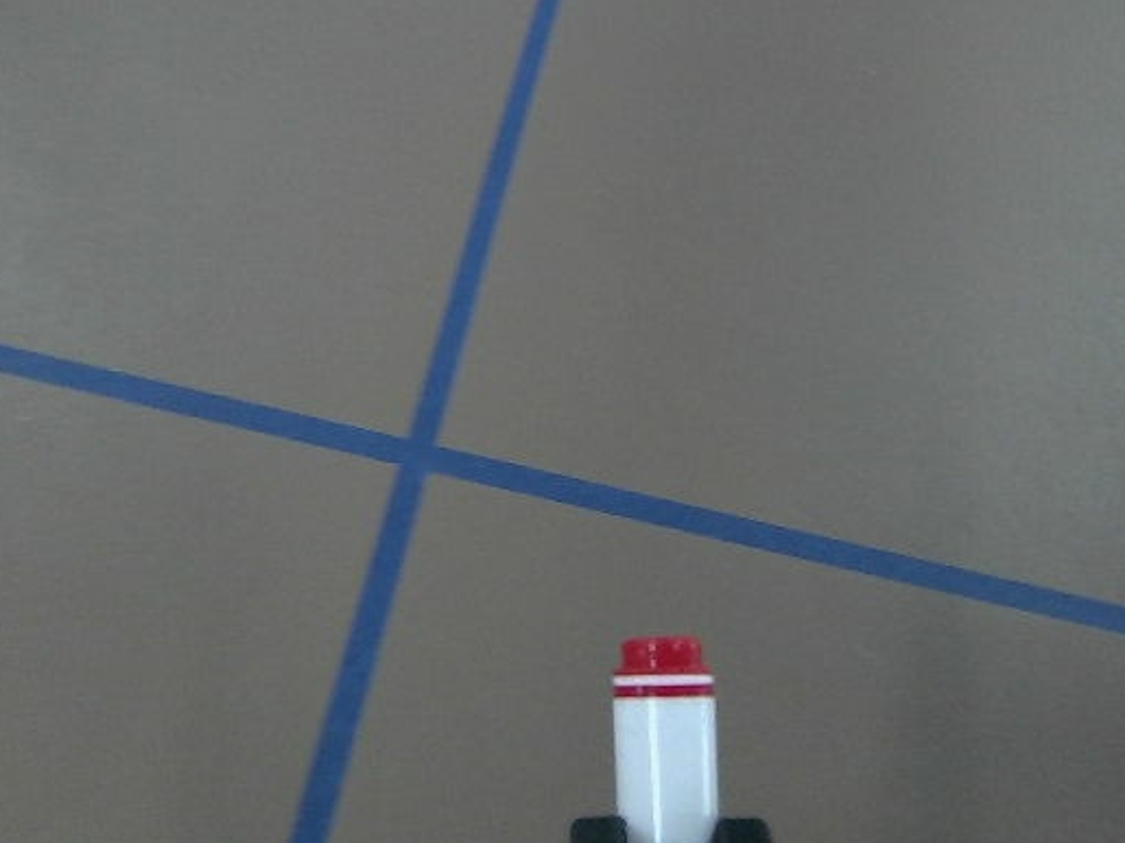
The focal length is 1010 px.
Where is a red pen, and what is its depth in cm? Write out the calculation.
Location: (662, 734)
Endpoints: (613, 747), (716, 743)
Apparent size = √((716 − 613)² + (747 − 743)²) = 103 px
Real size ≈ 1.6 cm
Depth = focal length × real size ÷ apparent size = 1010 × 1.6 ÷ 103 = 15.7 cm
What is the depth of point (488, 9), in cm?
50.3
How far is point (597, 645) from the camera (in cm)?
33.7
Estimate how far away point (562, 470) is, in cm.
37.1
